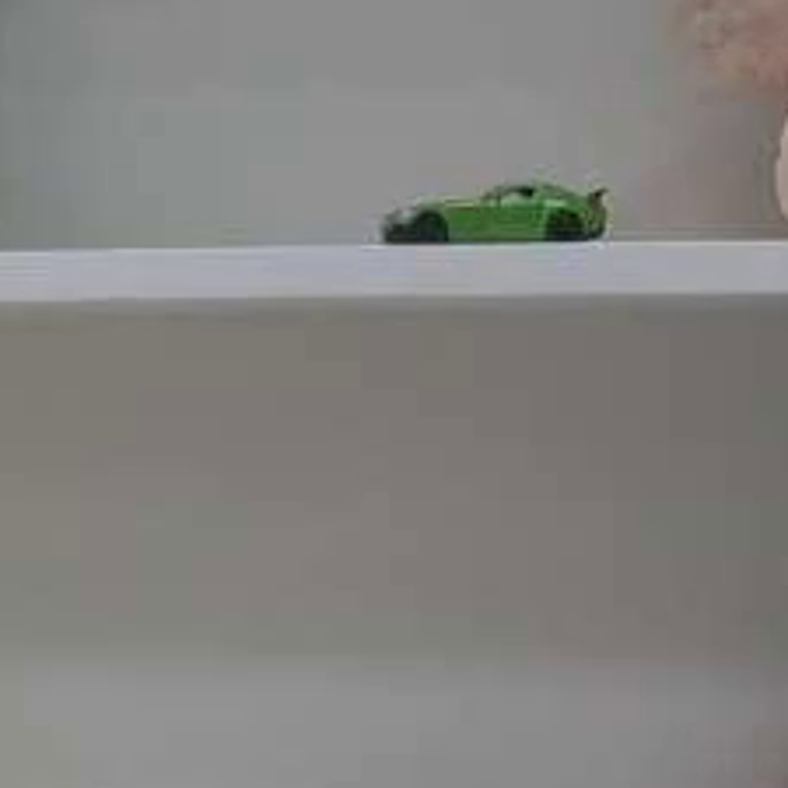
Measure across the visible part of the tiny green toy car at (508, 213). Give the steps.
Physical size ≈ 7.6 cm
Edge pixels: (401, 213), (607, 213)
Apparent size = 607 - 401 = 206 px
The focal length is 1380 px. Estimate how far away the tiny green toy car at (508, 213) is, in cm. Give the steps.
Depth = focal length · physical size / apparent size = 1380 · 7.6 / 206 = 50.9 cm
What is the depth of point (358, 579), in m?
0.74
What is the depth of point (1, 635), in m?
0.77
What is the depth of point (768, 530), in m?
0.72
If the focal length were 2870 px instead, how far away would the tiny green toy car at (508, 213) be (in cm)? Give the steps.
Depth = focal length · physical size / apparent size = 2870 · 7.6 / 206 = 105.9 cm
